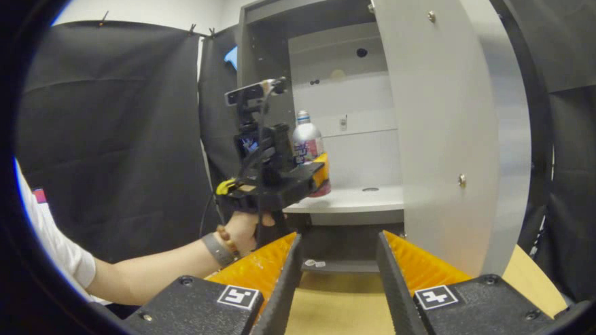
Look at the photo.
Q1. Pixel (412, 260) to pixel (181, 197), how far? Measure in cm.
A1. Approximately 100.5 centimetres.

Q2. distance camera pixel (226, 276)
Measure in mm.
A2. Approximately 91 millimetres.

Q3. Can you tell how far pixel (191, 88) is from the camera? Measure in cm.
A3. Approximately 94.5 centimetres.

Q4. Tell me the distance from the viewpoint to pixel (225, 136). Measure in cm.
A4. Approximately 106.2 centimetres.

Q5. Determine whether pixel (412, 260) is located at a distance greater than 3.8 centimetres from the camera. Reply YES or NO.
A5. YES.

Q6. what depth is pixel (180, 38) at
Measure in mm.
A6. Approximately 828 millimetres.

